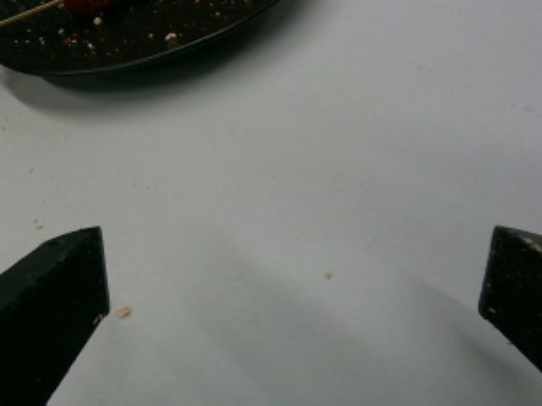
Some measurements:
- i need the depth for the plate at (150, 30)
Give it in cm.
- 20.7 cm
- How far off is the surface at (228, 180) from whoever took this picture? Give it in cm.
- 15.3 cm
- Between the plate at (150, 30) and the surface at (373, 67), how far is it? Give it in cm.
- 12.1 cm
